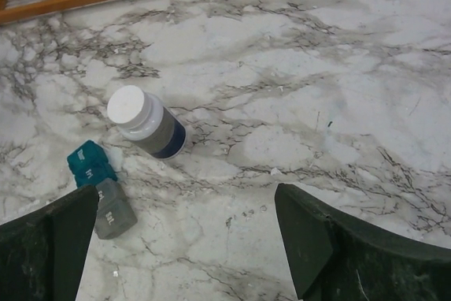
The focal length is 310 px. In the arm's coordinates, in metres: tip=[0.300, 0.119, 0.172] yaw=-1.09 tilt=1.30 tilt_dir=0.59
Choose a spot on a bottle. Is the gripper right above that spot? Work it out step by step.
Bottle: at (146, 122)
Spot straight below the gripper: (250, 233)
Offset right in the picture ≈ -0.074 m
Offset up in the picture ≈ 0.092 m
Picture right, in the arm's axes = (cos(yaw), sin(yaw)) = (cos(-1.09), sin(-1.09)) = (0.462, -0.887)
Picture up, in the arm's axes = (-sin(yaw), cos(yaw)) = (0.887, 0.462)
Move = offset right × picture right + offset up × picture up = -0.074 × (0.462, -0.887) + 0.092 × (0.887, 0.462) = (0.047, 0.108) m
Goal = tip + move = (0.300, 0.119) + (0.047, 0.108) = (0.347, 0.227) m
Distance to move = √(0.047² + 0.108²) = 0.118 m
Lined up (within 0.02 m)? 0.118 ≥ 0.02, so no
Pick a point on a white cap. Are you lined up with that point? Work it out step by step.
White cap: at (128, 109)
Spot straight below the gripper: (250, 233)
Offset right in the picture ≈ -0.084 m
Offset up in the picture ≈ 0.099 m
Picture right, in the arm's axes = (cos(yaw), sin(yaw)) = (cos(-1.09), sin(-1.09)) = (0.462, -0.887)
Picture up, in the arm's axes = (-sin(yaw), cos(yaw)) = (0.887, 0.462)
Move = offset right × picture right + offset up × picture up = -0.084 × (0.462, -0.887) + 0.099 × (0.887, 0.462) = (0.049, 0.120) m
Goal = tip + move = (0.300, 0.119) + (0.049, 0.120) = (0.349, 0.239) m
Distance to move = √(0.049² + 0.120²) = 0.130 m
Lined up (within 0.02 m)? 0.130 ≥ 0.02, so no
